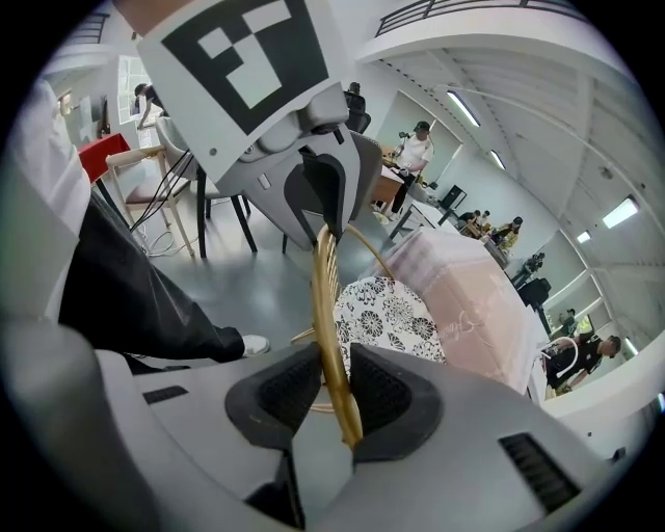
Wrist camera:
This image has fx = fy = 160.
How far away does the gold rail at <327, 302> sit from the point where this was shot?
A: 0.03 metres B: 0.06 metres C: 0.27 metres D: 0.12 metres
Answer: D
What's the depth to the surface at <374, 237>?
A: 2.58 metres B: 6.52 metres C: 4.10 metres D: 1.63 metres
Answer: D
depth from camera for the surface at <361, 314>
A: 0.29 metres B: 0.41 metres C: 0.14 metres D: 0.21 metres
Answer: B
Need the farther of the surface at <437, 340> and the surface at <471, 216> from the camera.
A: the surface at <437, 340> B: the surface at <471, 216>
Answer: B
